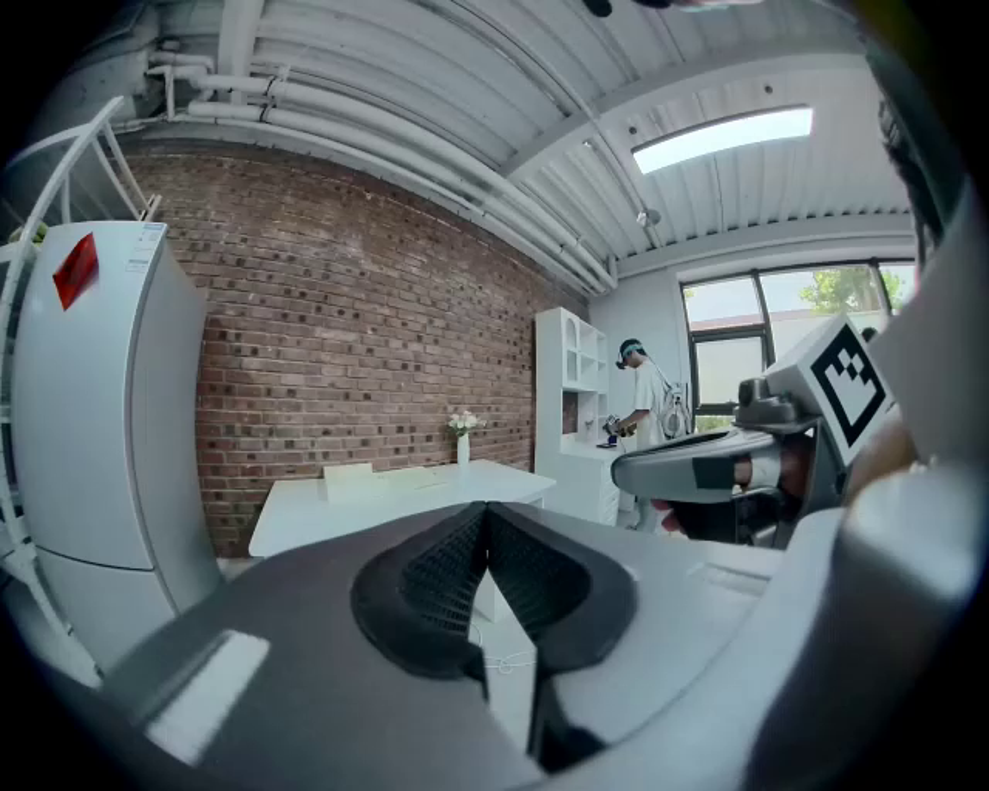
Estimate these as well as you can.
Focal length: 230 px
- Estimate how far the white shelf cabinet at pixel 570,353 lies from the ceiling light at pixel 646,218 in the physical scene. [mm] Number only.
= 1299
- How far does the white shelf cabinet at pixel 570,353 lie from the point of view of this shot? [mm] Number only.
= 1921
